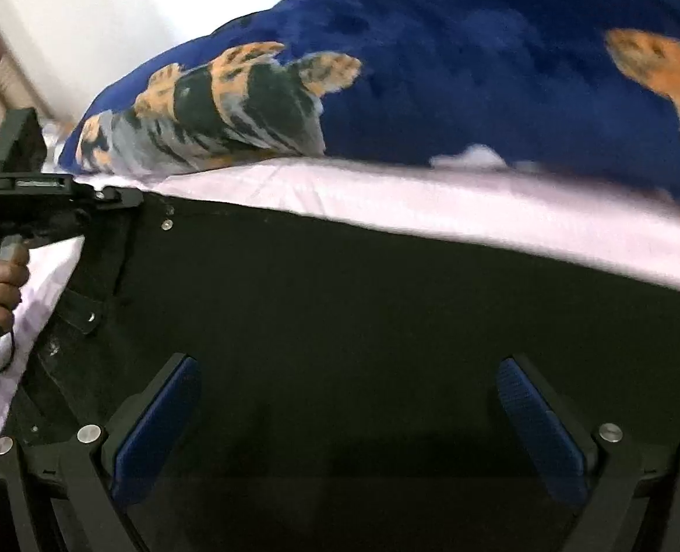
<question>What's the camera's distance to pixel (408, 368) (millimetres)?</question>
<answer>148 millimetres.</answer>
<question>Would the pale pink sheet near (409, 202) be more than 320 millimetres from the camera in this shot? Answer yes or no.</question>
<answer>No.</answer>
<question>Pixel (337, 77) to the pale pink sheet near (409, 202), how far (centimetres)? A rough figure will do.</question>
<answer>9 centimetres.</answer>
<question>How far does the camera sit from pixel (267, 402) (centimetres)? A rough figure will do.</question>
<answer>15 centimetres.</answer>
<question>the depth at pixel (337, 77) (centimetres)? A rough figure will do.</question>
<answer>19 centimetres.</answer>
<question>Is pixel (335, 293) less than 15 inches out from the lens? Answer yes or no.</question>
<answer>Yes.</answer>
